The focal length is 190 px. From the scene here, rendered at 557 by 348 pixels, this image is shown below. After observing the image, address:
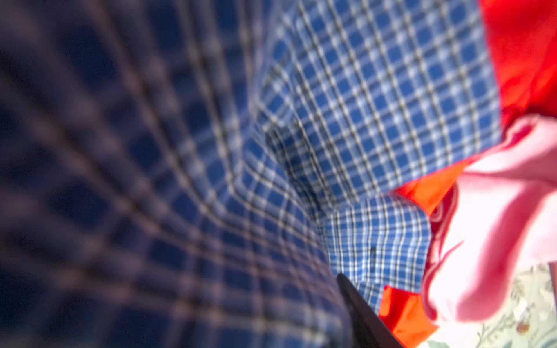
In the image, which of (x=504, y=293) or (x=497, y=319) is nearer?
(x=504, y=293)

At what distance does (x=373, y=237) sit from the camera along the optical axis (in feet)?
0.332

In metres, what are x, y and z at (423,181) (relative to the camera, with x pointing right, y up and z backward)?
(0.074, -0.003, -0.099)

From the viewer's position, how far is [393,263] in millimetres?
107

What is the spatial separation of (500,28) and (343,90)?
0.053m

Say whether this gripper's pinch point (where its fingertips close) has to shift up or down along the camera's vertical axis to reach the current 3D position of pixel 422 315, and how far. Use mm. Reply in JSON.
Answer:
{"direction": "down", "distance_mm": 38}

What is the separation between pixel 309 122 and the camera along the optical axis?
67 mm

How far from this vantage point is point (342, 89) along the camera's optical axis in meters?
0.061

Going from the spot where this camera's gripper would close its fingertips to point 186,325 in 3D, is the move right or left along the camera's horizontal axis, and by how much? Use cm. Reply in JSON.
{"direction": "left", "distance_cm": 1.7}

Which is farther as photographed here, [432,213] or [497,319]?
[497,319]

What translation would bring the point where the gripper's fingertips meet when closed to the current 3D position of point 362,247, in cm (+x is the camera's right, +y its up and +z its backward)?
(4.6, 1.4, -1.1)

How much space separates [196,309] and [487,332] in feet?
0.814

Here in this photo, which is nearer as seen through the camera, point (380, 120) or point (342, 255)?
point (380, 120)

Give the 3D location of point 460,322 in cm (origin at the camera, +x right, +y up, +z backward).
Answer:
(10.9, -8.4, -11.7)

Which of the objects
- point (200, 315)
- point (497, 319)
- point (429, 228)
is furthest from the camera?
point (497, 319)

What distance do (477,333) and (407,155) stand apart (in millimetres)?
206

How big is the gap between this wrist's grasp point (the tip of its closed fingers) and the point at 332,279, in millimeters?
39

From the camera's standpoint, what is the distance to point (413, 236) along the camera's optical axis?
0.100m

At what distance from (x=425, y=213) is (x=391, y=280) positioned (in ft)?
0.135

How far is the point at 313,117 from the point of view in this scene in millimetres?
66

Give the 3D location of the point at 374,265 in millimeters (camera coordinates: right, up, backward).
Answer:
(54, -48, -110)

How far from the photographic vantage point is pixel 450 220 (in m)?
0.107

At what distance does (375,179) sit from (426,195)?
5.9 cm

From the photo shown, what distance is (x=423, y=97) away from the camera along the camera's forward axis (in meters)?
0.057

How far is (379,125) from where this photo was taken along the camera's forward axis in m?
0.062

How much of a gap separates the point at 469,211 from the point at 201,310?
139mm

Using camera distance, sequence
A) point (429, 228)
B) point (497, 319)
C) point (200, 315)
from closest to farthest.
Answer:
1. point (200, 315)
2. point (429, 228)
3. point (497, 319)
